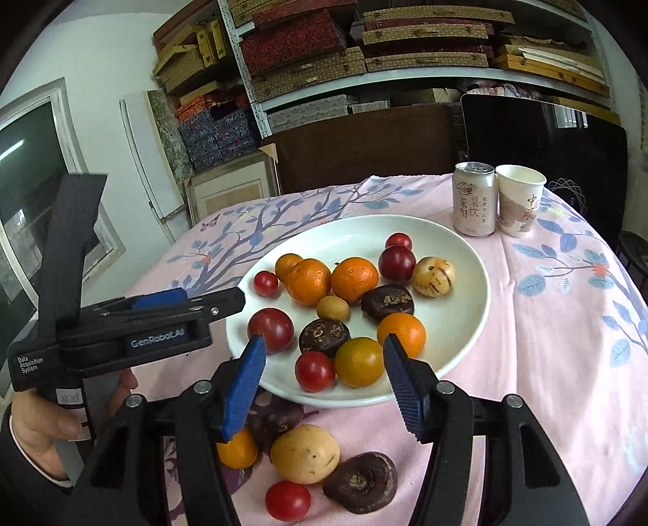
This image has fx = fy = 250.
Operator: If I put my fingers on the left side of the paper cup, from the camera's view, are they between the paper cup and the orange oval fruit at column 354, row 276?
A: no
B: yes
Robot: B
Operator: If a strip of tape covers one side edge of the picture far enough to hide the dark brown fruit at column 363, row 482 but not the paper cup, which edge is it on: right or left?
A: right
B: left
Robot: B
Operator: If the camera moved only as far as the paper cup is away, would it still fall short of the dark brown fruit at column 363, row 482?
A: yes
B: no
Robot: B
Operator: Does `assert z(the dark brown fruit at column 363, row 482) <= z(the paper cup)` pass, with z the distance along the camera's optical axis?
A: no
B: yes
Robot: B
Operator: If this image loads line by line from the top down, which of the paper cup or the orange oval fruit at column 354, row 276 appears on screen first?
A: the paper cup
B: the orange oval fruit
Robot: A
